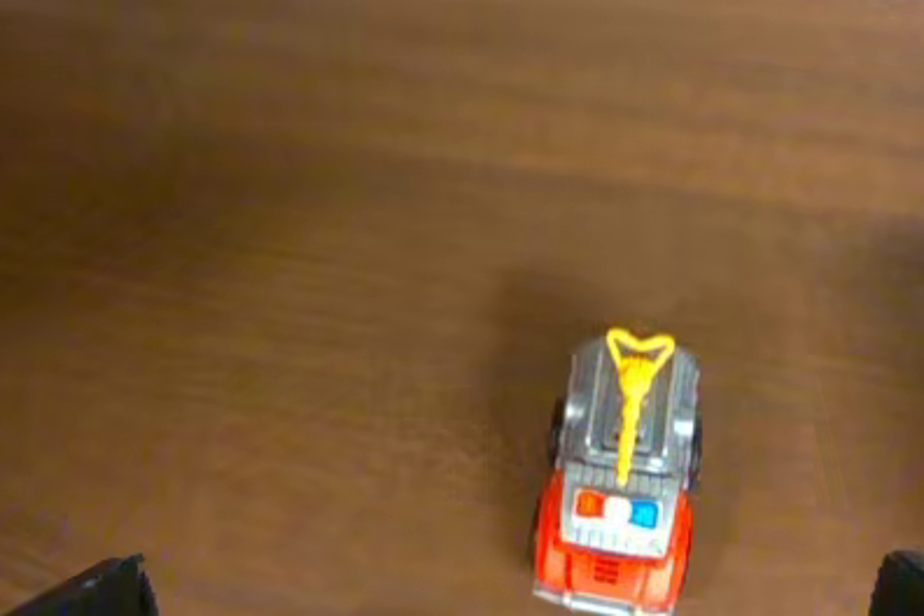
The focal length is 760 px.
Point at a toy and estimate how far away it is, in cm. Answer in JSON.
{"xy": [626, 428], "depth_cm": 26.9}
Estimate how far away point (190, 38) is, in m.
0.461
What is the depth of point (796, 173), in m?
0.390
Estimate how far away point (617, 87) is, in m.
0.421
